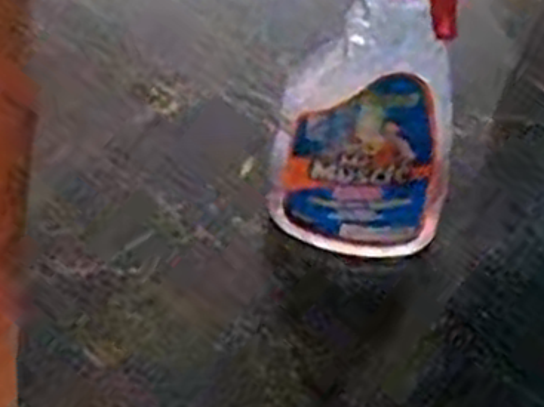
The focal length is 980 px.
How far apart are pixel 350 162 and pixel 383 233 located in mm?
51

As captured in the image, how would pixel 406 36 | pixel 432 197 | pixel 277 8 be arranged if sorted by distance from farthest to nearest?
pixel 277 8
pixel 432 197
pixel 406 36

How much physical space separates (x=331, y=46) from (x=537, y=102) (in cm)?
19.1

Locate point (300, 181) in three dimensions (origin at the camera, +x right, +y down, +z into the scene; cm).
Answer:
(1.4, -1.1, 49.6)

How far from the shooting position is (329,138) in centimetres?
47.6

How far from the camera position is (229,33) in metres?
0.640

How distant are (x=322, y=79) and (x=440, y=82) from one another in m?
0.056

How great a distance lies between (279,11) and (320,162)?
0.197m

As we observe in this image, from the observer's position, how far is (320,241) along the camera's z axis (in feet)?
1.725

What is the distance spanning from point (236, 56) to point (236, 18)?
3.5 centimetres

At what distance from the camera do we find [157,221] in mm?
533

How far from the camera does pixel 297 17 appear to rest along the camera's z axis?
0.649 m

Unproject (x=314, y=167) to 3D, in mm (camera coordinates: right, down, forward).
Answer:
(22, -18, 489)

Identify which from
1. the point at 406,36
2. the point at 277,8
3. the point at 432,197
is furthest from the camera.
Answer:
the point at 277,8

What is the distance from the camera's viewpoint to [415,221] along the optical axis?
503 millimetres

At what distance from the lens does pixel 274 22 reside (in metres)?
0.648

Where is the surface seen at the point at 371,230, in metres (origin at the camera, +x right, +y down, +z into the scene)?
(0.052, 0.014, 0.509)

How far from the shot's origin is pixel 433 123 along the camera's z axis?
1.515ft

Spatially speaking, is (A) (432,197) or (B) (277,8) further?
(B) (277,8)

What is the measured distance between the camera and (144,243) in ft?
1.697

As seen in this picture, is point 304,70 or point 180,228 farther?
point 180,228

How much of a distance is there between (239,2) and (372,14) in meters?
0.244
